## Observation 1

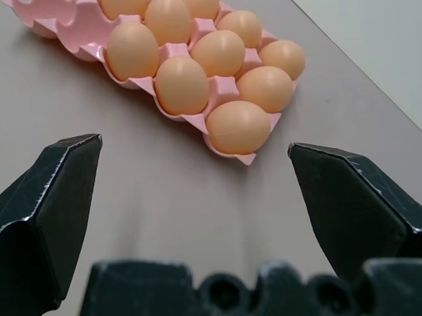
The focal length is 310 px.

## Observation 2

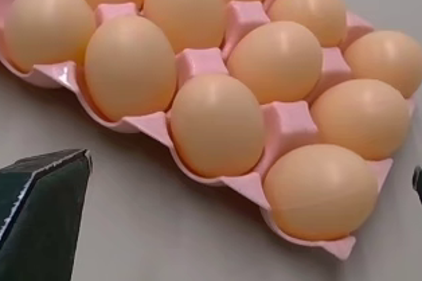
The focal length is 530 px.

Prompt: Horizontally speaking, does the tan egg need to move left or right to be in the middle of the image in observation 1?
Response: Right

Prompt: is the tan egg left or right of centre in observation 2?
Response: Right

